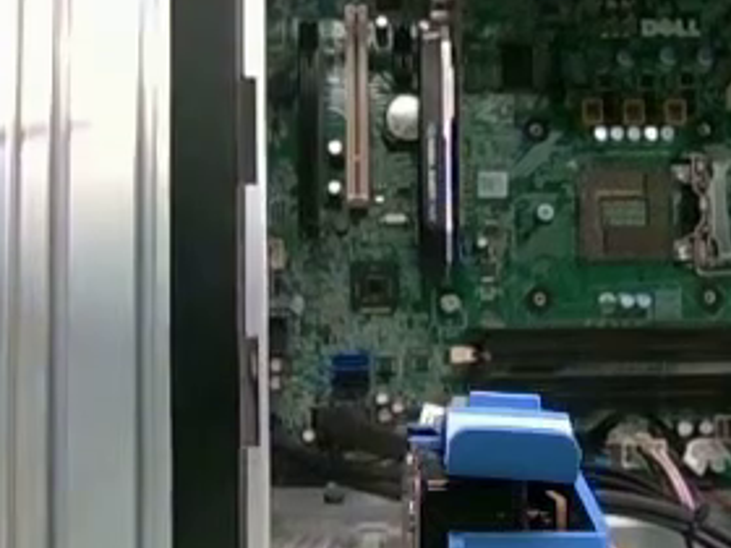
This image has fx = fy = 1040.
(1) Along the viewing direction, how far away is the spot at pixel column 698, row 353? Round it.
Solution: I'd estimate 44 centimetres.
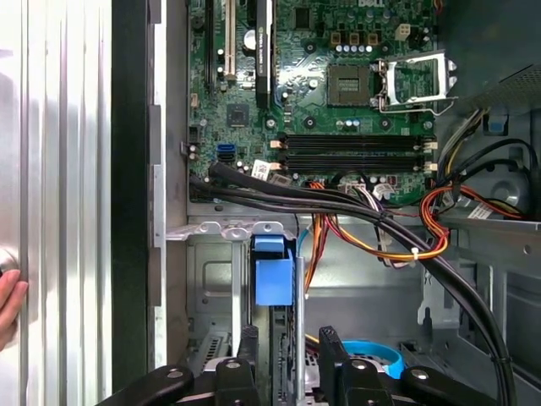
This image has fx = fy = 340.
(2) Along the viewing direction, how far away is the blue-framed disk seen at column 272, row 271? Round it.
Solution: I'd estimate 19 centimetres.
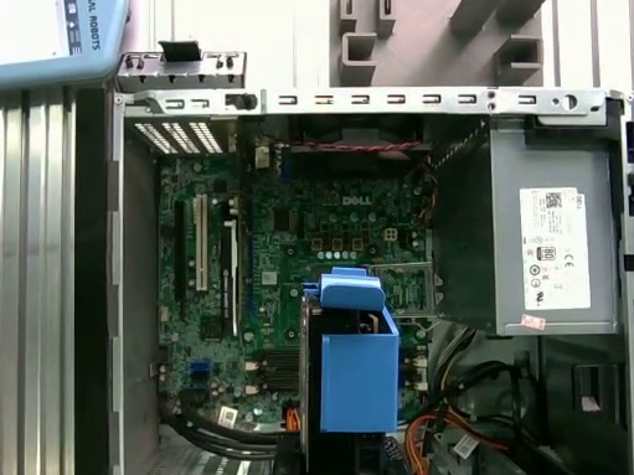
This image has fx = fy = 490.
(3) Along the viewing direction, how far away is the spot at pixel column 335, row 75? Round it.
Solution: I'd estimate 48 centimetres.
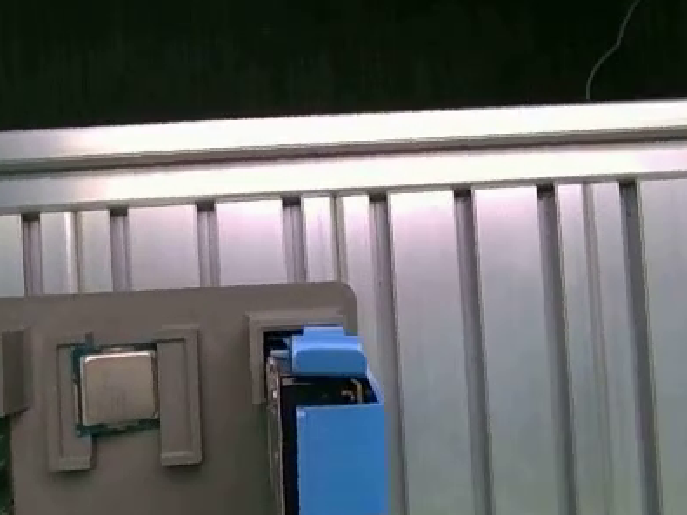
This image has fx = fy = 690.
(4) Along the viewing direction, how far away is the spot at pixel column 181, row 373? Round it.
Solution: I'd estimate 29 centimetres.
